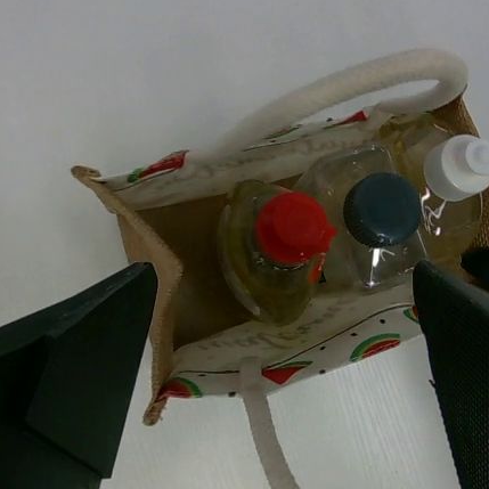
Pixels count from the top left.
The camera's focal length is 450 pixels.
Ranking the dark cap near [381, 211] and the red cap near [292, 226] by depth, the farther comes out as the dark cap.
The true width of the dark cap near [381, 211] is 3.6cm.
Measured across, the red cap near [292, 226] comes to 3.1cm.
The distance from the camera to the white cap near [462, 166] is 21.6cm.
